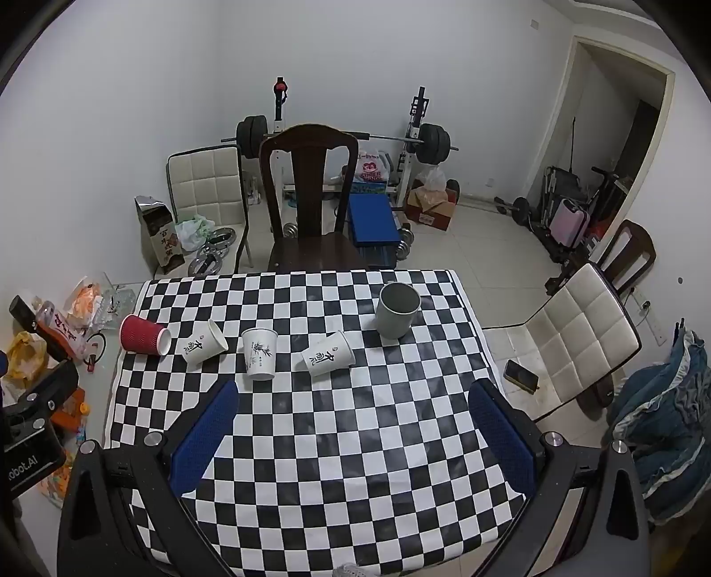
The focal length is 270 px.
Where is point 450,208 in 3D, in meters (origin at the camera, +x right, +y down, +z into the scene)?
(0.780, -0.737, 2.043)

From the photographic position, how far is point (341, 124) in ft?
6.271

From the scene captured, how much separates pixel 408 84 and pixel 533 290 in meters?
1.953

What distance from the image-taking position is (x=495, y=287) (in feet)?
6.025

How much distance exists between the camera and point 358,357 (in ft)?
1.837

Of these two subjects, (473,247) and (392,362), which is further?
(473,247)

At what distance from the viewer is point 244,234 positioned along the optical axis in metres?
1.276

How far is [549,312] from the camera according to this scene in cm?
91.6

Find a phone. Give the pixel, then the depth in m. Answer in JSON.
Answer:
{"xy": [521, 376], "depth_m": 0.880}

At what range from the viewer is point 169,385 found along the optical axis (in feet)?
1.507

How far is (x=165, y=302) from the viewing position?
587mm

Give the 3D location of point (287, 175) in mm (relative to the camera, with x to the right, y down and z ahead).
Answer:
(-573, -1063, 2148)

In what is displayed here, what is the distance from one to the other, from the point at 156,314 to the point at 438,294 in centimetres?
73.6

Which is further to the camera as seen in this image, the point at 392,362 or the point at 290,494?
the point at 392,362

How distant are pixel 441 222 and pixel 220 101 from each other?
2086 mm

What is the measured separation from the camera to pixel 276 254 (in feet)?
3.988

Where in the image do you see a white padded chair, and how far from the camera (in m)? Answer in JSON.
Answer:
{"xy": [573, 342], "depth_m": 0.794}

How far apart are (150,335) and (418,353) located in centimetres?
58.2

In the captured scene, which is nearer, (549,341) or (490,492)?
(490,492)
